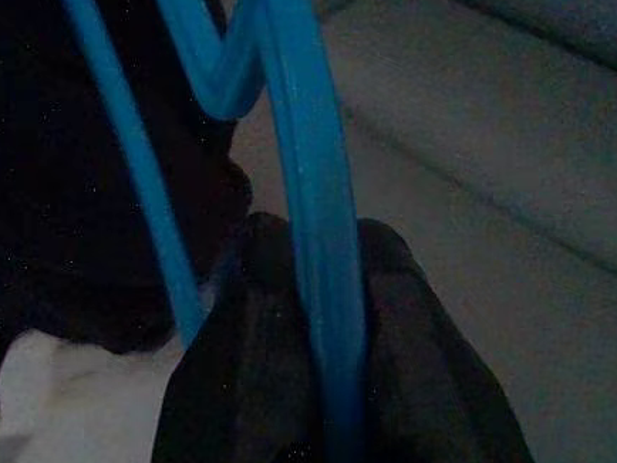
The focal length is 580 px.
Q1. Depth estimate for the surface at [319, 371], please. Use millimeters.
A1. 66

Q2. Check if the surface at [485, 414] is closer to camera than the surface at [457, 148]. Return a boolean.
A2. true

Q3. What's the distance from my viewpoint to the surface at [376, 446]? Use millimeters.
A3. 63

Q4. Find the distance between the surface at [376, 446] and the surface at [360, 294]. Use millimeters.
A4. 16

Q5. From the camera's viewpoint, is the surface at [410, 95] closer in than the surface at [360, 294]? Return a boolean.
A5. false

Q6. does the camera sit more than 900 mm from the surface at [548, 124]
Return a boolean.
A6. false

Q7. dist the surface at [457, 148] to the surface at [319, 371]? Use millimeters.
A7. 478

